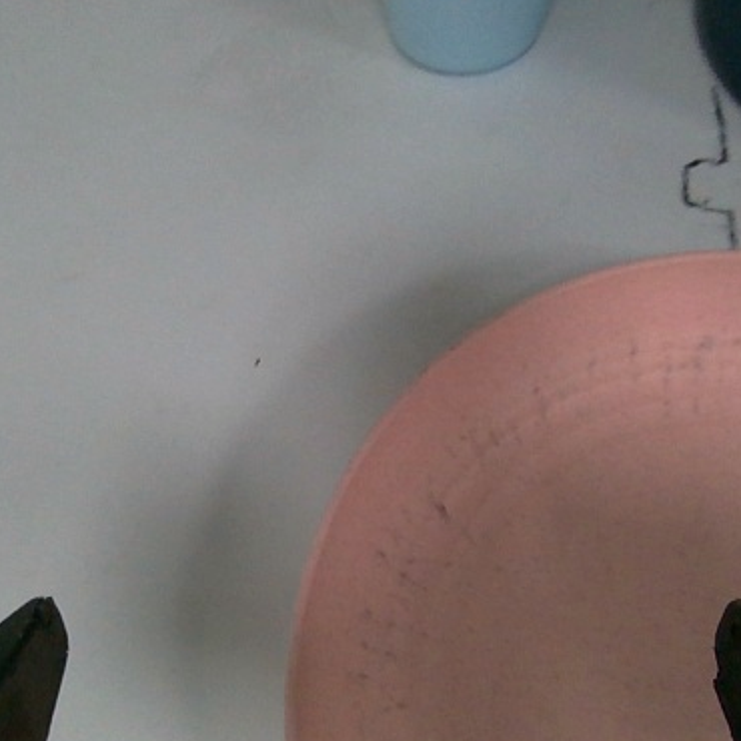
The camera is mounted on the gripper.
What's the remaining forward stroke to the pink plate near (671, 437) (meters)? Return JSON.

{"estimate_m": 0.112}

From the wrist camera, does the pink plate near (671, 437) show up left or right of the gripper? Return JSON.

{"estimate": "right"}

